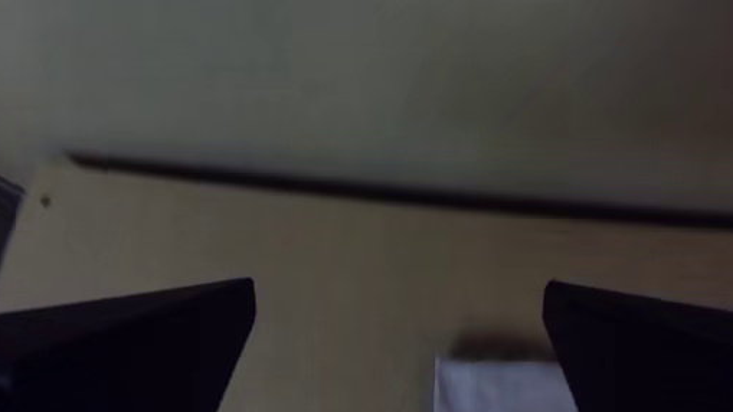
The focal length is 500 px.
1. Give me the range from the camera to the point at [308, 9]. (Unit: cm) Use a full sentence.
Measured from the camera, the point at [308, 9] is 17.4 cm away.
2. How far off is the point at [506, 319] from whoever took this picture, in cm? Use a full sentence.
In this image, the depth of the point at [506, 319] is roughly 22.5 cm.
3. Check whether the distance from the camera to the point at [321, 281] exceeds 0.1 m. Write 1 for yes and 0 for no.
1
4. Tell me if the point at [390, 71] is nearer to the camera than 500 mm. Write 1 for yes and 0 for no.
1
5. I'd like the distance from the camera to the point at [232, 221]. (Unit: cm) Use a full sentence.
The estimated depth of the point at [232, 221] from the camera is 26.0 cm.
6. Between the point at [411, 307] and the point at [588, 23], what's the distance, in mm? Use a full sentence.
The distance from the point at [411, 307] to the point at [588, 23] is 147 mm.
